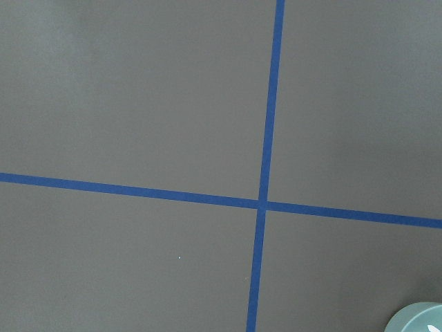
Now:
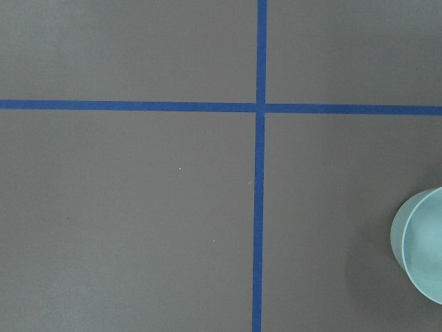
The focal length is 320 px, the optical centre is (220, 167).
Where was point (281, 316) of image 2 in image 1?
out of view
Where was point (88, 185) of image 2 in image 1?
[55, 264]
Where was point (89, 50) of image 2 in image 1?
[73, 140]
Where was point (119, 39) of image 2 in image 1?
[101, 133]
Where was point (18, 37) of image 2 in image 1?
[9, 122]
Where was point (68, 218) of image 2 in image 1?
[32, 295]
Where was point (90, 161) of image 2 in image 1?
[60, 241]
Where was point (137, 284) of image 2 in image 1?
out of view
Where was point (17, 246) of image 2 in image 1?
out of view
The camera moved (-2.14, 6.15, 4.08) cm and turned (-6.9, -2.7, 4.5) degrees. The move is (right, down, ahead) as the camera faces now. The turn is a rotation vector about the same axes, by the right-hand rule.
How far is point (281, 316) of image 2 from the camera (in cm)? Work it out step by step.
In image 1: out of view, so can't triangulate
Depth ≈ 35.3 cm
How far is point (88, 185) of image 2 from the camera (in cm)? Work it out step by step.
In image 1: (55, 264)
Lens distortion: small
With the camera's turn undone = (55, 264) rotated by (6.9, 2.7, -4.5) degrees = (84, 233)
Shift in y = 233 - 185 = 48 px
Pixels from centre = 233 - 167 = 66 px
Depth = (focal length × move down - pixels from centre × move ahead) / shift = (320 × 6.15 - 66 × 4.08) / 48 = (1968 - 269.28) / 48 = 1698.72 / 48 = 35.4 cm
